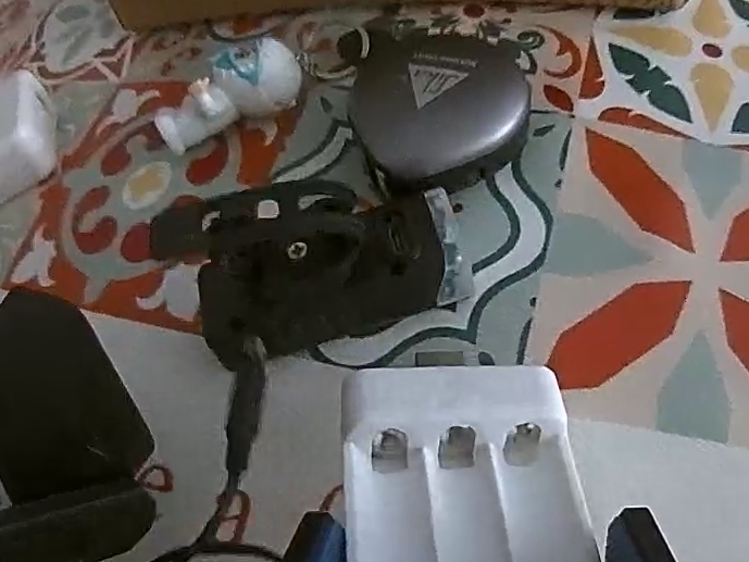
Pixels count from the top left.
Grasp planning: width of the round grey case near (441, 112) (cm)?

5.1 centimeters.

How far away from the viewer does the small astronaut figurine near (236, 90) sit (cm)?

19.6 centimeters.

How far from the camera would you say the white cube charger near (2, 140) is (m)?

0.191 meters.

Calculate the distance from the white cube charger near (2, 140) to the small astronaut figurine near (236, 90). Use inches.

3.7 inches.

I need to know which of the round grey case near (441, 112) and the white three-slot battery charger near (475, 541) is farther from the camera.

The round grey case.

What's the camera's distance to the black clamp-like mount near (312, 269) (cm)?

15.5 centimeters.

